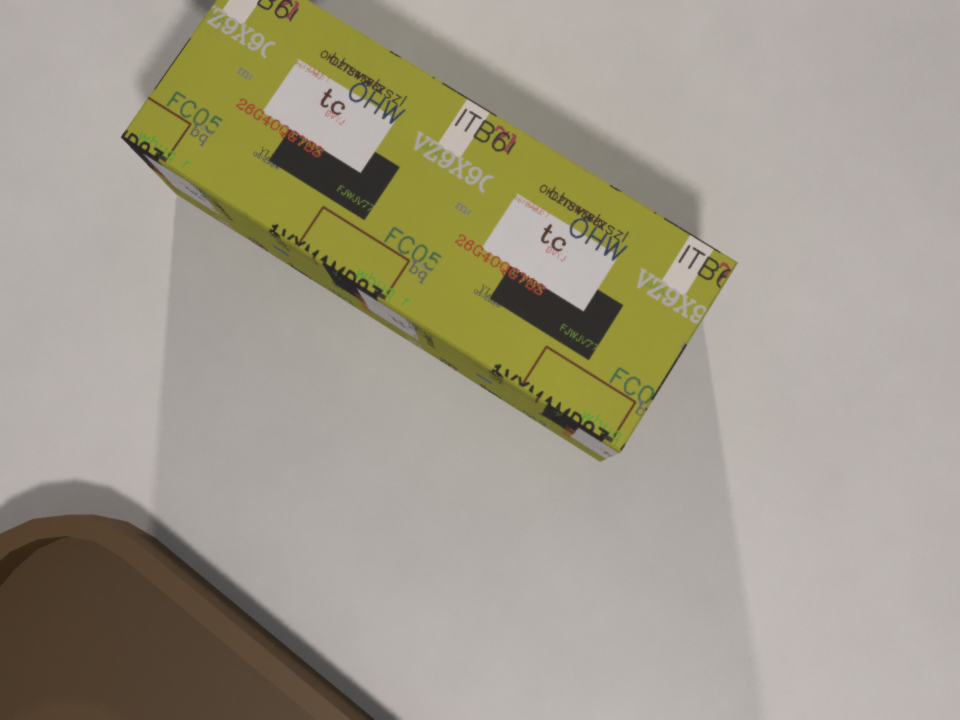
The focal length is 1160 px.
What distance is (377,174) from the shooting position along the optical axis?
386 mm

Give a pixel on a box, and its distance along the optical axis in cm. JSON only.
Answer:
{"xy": [430, 215], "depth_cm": 38.4}

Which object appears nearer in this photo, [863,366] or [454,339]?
[454,339]

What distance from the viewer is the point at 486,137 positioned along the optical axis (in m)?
0.387

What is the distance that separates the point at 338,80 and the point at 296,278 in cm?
9.2

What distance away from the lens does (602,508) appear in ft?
1.448

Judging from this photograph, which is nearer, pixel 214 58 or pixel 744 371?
pixel 214 58

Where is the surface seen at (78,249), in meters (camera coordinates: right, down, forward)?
(-0.158, -0.043, 0.456)

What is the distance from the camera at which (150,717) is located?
42.9 centimetres

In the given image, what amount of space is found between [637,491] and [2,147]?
0.284 m

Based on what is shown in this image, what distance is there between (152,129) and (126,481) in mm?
138

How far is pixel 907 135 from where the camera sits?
460mm

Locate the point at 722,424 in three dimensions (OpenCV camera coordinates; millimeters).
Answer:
(93, 25, 445)

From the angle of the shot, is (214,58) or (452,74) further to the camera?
(452,74)

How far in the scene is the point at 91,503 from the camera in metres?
0.443

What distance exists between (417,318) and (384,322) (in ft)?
0.200

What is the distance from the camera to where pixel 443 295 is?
1.248 feet

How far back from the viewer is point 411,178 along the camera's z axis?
38.6 centimetres
